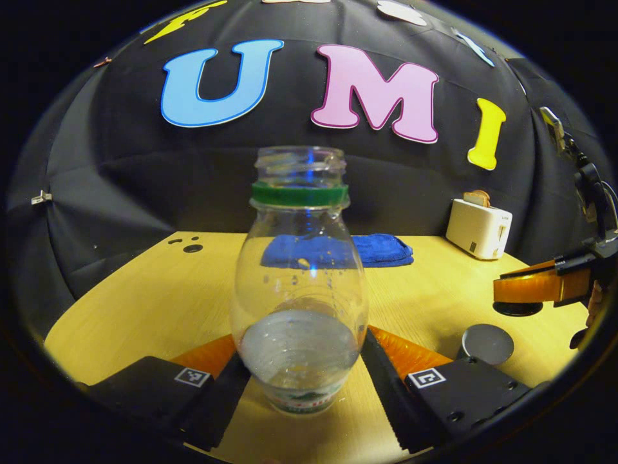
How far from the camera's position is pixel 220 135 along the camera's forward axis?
1.351 ft

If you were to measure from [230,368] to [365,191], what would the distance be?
1.701 ft

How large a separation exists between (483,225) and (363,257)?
0.370 meters

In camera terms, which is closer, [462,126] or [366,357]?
[366,357]

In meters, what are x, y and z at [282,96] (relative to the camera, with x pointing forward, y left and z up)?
(0.376, 0.062, 0.350)

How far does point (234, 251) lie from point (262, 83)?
0.459 meters

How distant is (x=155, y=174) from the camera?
43.6cm

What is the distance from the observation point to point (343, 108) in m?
0.397

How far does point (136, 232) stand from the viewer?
48.3 centimetres

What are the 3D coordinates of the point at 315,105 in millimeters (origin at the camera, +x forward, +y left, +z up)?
(393, -14, 328)

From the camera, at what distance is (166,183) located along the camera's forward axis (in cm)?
45.7

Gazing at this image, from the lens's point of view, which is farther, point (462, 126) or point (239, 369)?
point (462, 126)

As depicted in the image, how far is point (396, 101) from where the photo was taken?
0.387 meters

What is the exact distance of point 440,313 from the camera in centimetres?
25.7

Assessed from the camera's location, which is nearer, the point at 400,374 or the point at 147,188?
the point at 400,374

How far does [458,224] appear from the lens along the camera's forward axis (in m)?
0.540

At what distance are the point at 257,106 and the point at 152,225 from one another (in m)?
0.482
